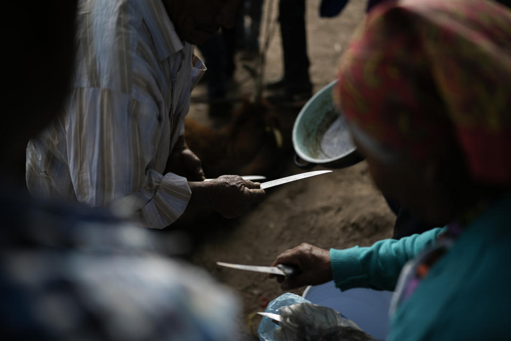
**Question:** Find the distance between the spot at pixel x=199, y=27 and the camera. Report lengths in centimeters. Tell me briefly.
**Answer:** In this image, the depth of the spot at pixel x=199, y=27 is roughly 139.5cm.

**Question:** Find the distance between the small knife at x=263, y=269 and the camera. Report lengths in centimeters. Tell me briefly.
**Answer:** In this image, the depth of the small knife at x=263, y=269 is roughly 124.7cm.

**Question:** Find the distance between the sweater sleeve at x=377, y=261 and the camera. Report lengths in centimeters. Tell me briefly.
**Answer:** In this image, the depth of the sweater sleeve at x=377, y=261 is roughly 124.8cm.

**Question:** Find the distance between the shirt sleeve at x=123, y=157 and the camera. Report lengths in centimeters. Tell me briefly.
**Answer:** In this image, the depth of the shirt sleeve at x=123, y=157 is roughly 125.7cm.

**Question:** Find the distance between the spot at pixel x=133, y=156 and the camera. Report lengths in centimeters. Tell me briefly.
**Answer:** In this image, the depth of the spot at pixel x=133, y=156 is roughly 126.7cm.

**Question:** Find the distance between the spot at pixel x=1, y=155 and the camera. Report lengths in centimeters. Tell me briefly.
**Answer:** In this image, the depth of the spot at pixel x=1, y=155 is roughly 85.6cm.

